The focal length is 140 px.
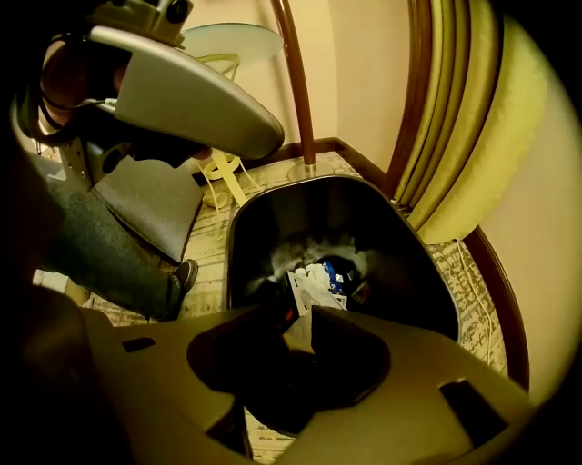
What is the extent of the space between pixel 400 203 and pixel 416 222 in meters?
0.159

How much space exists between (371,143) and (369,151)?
0.040 metres

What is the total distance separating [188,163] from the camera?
0.750 meters

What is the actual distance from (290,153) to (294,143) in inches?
2.65

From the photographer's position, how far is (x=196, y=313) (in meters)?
0.398

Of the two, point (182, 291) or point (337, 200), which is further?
point (182, 291)

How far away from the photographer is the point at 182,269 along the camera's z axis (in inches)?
17.92

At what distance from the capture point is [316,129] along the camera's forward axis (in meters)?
0.785

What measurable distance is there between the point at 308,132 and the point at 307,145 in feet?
0.222

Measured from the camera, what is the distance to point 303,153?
65.5cm

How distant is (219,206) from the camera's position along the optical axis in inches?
26.99

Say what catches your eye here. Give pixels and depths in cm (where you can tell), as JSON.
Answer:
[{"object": "bin", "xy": [264, 213], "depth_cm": 21.6}, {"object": "carton", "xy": [314, 285]}]

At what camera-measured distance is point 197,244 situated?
570 mm

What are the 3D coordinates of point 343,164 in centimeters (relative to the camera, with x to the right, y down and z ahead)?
(31.2, -43.5, 76.3)

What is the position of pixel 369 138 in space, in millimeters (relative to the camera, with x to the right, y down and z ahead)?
(371, -466, 528)

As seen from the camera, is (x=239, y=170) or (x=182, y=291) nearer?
(x=182, y=291)

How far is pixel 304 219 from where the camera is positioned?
245mm

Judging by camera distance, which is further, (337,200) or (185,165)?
(185,165)
